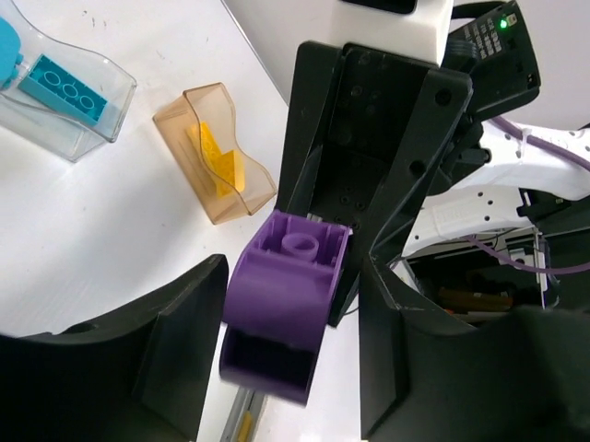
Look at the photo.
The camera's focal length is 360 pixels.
Align with the amber bin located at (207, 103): left or right?
Answer: Left.
In the direction the gripper is pointing, how far off is the amber bin?
Answer: 33.3 cm.
